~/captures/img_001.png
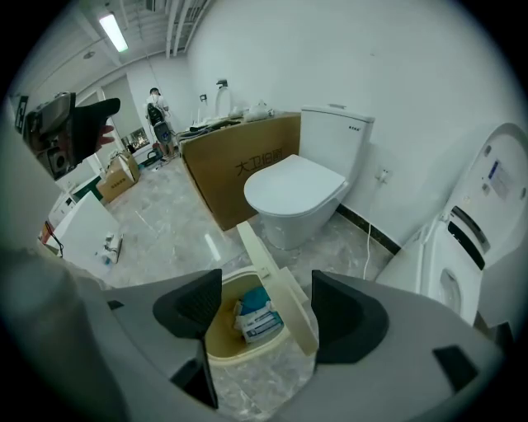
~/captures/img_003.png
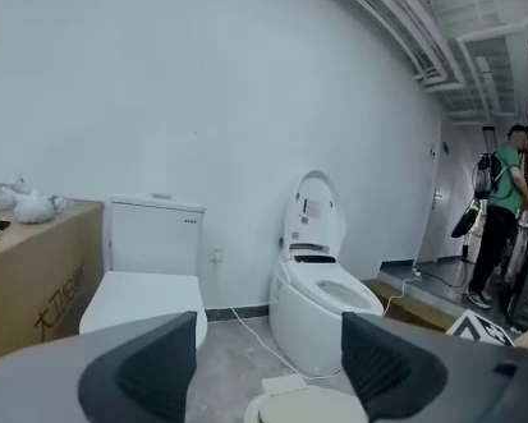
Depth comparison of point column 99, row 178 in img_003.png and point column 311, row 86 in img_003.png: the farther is point column 311, row 86 in img_003.png.
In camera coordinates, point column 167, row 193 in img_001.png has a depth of 1343 mm.
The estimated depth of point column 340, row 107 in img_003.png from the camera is 1215 mm.
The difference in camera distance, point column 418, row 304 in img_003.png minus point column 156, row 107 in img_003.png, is 395 mm.
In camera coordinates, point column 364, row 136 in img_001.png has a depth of 387 mm.
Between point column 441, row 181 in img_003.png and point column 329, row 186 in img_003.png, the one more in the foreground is point column 329, row 186 in img_003.png.
